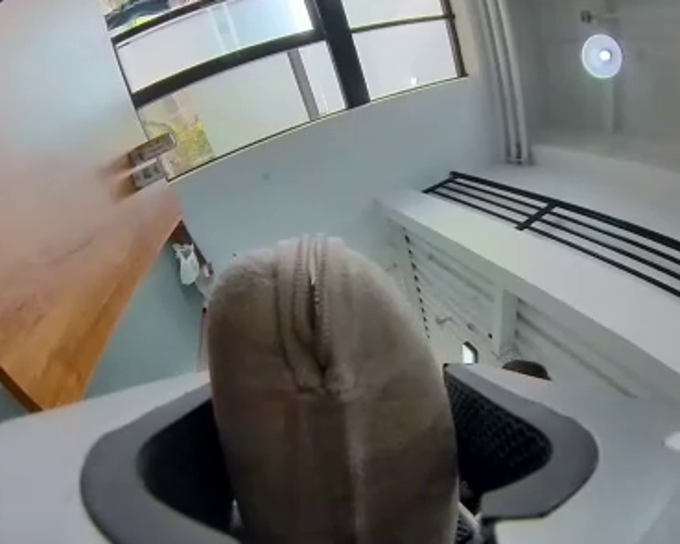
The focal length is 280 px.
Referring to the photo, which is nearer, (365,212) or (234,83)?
(234,83)

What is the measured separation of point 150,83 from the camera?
2246 mm

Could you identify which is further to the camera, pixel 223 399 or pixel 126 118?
pixel 126 118

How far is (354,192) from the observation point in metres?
3.23

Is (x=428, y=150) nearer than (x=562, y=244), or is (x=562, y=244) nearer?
(x=562, y=244)

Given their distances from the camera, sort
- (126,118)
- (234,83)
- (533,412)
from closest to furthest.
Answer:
(533,412) < (126,118) < (234,83)

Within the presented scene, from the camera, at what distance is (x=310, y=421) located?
8.2 centimetres

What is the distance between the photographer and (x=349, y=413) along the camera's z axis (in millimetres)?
82

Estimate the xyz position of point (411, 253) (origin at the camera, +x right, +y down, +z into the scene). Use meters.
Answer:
(0.961, -0.238, 3.639)

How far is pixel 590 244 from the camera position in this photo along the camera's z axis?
1.83 m

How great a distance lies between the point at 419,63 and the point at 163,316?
4.08 m

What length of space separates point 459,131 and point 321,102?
1944 millimetres

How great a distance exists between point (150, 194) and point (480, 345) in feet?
10.59

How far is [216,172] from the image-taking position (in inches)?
104.98

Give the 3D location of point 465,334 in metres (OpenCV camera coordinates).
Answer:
(1.482, 0.776, 3.143)

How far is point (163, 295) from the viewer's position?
2.23 m

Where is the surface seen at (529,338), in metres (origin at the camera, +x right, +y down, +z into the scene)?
(1.657, 0.627, 2.156)

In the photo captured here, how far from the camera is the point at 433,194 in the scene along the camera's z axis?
3352 mm

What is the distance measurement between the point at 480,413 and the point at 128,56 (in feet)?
12.39

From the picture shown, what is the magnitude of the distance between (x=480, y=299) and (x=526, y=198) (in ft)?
4.18

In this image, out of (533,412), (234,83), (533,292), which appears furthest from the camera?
(234,83)

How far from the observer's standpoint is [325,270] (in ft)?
0.29

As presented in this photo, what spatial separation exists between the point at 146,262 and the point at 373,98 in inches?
131.68
